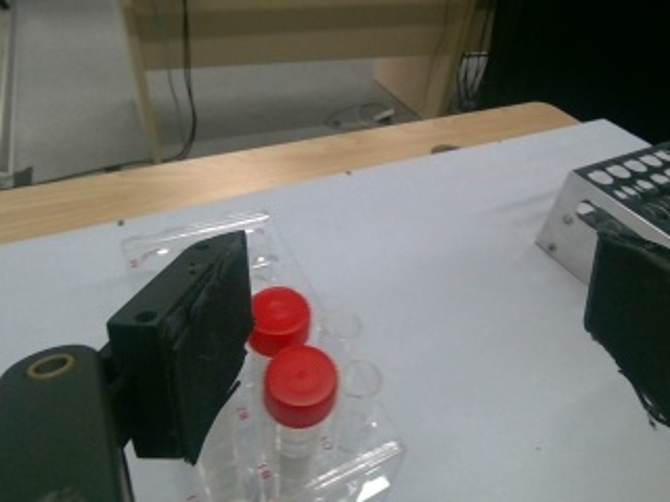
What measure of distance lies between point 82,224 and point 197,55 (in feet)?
3.893

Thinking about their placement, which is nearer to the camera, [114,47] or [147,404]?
[147,404]

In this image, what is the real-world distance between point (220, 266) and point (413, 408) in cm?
20.6

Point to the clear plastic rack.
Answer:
[348, 469]

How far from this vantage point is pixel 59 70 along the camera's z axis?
83.68 inches

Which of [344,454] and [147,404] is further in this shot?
[344,454]

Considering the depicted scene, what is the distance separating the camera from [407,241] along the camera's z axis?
368 millimetres

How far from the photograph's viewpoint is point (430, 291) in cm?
32.9

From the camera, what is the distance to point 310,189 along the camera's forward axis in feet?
1.346

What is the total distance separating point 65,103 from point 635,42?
200.0 centimetres

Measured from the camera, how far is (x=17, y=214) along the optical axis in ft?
1.277

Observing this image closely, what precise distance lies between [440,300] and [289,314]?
0.664 ft

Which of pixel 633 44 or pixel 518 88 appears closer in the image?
pixel 633 44

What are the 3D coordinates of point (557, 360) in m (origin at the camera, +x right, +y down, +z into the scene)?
(0.148, 0.073, 0.290)

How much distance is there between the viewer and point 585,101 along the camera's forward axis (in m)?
1.207

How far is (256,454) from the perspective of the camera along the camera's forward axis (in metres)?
0.166

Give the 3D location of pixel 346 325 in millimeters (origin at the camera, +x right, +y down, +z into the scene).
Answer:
(8, 49, 300)

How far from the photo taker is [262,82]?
7.192ft
